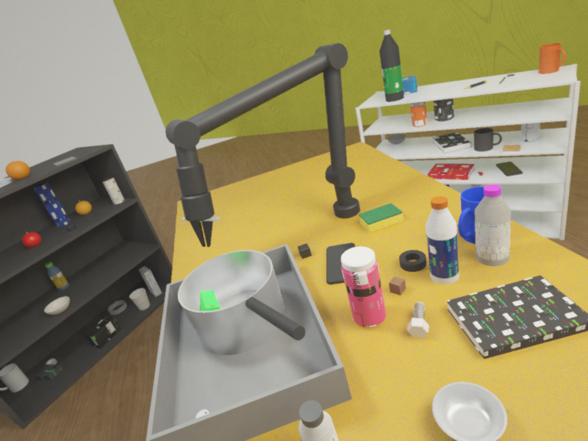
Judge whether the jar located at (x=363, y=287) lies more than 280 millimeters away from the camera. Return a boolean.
true

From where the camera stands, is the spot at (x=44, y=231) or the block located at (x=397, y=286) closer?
block located at (x=397, y=286)

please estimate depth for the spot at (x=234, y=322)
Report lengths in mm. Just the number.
698

